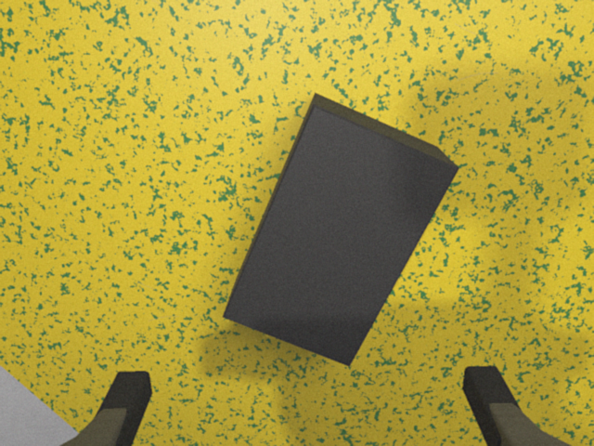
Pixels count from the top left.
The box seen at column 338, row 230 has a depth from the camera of 20.1 centimetres.
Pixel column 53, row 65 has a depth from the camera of 22.4 centimetres.
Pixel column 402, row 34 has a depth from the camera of 21.3 centimetres.
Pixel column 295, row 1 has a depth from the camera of 21.0 centimetres.
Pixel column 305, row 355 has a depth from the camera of 26.9 centimetres.
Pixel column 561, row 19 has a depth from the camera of 20.8 centimetres.
